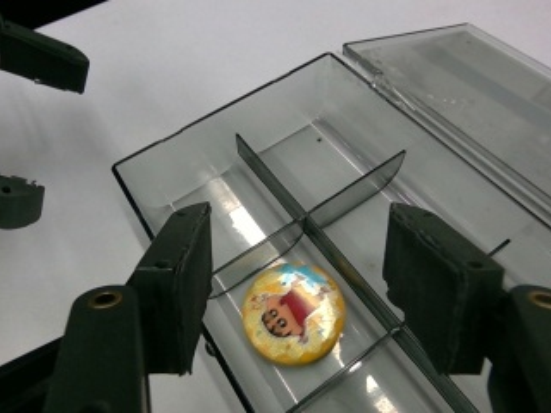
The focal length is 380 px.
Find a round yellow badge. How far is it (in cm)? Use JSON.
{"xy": [293, 308], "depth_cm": 16.1}
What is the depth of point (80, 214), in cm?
20.7
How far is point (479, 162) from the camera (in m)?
0.148
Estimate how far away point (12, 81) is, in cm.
27.3
